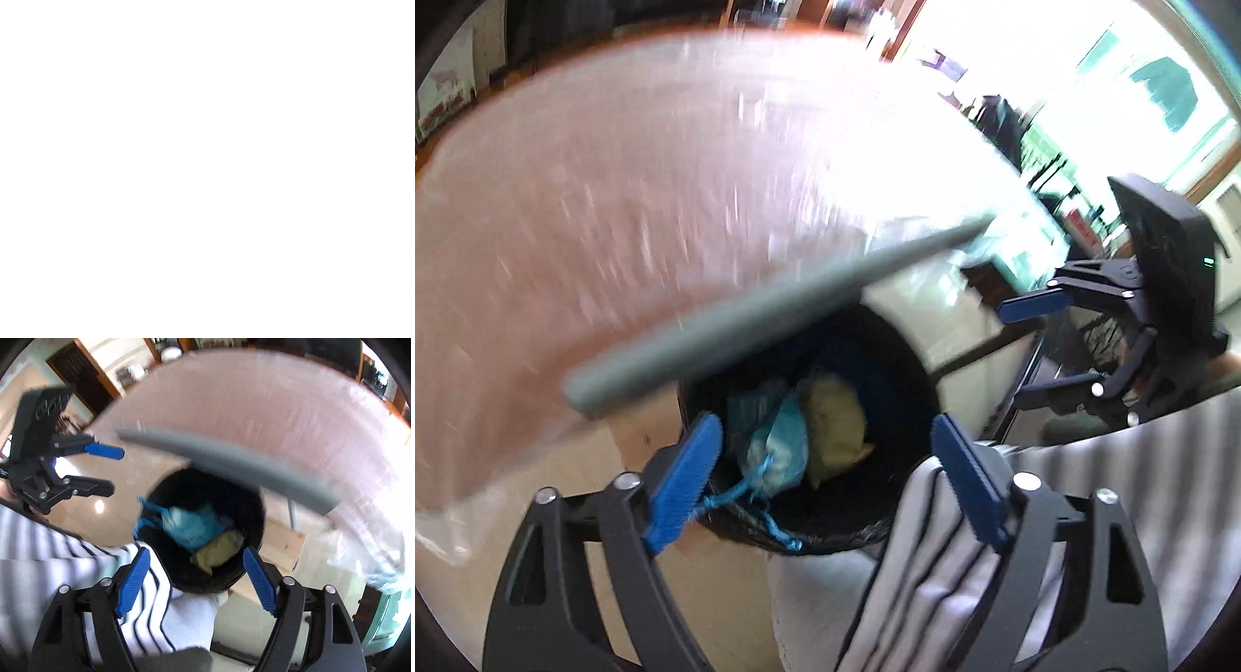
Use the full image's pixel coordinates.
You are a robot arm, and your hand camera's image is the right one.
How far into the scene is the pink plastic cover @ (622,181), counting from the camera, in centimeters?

about 12.5 cm

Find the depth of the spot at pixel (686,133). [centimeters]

about 15.3 cm

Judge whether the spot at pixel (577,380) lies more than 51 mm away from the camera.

yes

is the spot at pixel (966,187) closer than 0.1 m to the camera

no

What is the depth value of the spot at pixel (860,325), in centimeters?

about 29.1 cm

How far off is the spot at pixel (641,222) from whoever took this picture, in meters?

about 0.120 m

